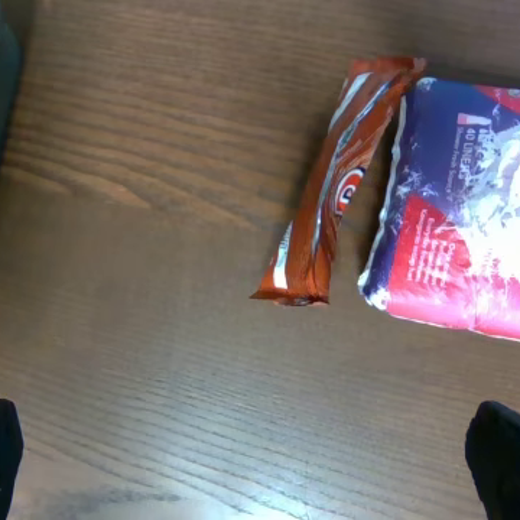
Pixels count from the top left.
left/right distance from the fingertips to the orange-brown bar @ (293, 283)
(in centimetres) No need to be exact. 3 centimetres right
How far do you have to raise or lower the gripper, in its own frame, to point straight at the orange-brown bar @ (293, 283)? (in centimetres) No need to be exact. 6 centimetres down
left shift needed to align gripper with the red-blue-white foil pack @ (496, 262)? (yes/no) no
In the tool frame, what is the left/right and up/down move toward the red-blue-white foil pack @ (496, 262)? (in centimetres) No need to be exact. 13 centimetres right, then 3 centimetres down
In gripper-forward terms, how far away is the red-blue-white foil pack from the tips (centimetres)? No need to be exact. 14 centimetres
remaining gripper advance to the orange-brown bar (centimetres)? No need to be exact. 16 centimetres
